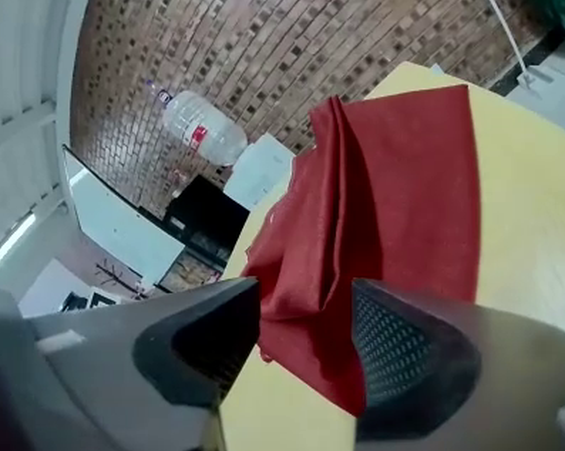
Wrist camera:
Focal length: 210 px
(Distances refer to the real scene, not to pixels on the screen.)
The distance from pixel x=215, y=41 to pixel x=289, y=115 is 583 mm.
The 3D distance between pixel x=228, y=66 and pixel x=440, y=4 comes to 1140 mm.
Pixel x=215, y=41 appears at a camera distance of 862 mm.
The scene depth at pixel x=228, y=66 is 951 mm.
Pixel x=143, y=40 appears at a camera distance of 890 mm.
